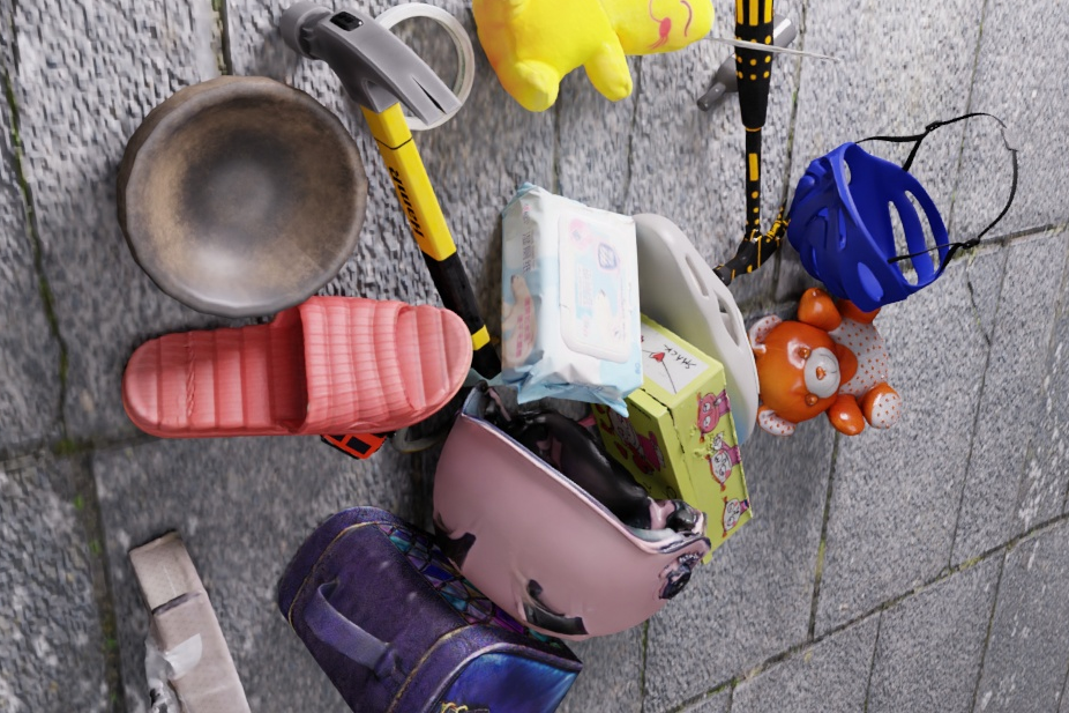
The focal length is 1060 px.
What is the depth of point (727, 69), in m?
0.941
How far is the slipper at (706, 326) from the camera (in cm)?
99.3
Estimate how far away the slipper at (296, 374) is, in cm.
75.3
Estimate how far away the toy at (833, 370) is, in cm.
110.7
